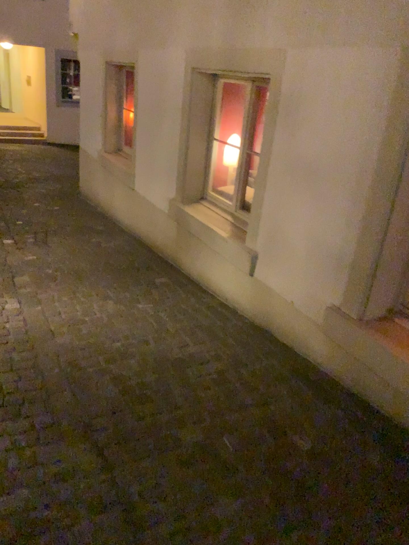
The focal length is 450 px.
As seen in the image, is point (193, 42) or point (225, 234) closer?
point (225, 234)

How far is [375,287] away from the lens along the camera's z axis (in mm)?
2105

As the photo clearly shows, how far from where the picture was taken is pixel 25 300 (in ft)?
10.3

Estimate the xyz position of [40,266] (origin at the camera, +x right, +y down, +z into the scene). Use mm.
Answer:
(-1372, -4, 3818)

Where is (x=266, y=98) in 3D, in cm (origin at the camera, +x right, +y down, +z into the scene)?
(37, -100, 268)

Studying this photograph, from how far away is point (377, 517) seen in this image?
152 cm

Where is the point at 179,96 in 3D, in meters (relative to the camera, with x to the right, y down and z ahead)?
(-0.20, -1.35, 3.60)

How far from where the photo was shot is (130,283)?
3510mm

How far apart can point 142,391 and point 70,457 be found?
1.64ft

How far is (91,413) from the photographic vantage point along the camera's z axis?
2.00 meters

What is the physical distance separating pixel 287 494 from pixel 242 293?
154 centimetres

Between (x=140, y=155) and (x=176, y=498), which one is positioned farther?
(x=140, y=155)

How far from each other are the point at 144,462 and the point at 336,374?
42.5 inches

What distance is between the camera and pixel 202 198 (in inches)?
151

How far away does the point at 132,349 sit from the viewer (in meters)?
2.55

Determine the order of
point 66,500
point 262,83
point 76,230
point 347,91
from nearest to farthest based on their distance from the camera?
point 66,500 → point 347,91 → point 262,83 → point 76,230

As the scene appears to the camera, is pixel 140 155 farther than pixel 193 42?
Yes

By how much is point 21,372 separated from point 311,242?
1624 millimetres

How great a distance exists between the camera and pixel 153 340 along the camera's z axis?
265 cm

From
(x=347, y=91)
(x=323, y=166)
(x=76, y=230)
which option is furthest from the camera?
(x=76, y=230)

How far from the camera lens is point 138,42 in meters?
4.36

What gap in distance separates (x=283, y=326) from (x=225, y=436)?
0.95 meters

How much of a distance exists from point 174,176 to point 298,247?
1.65 m
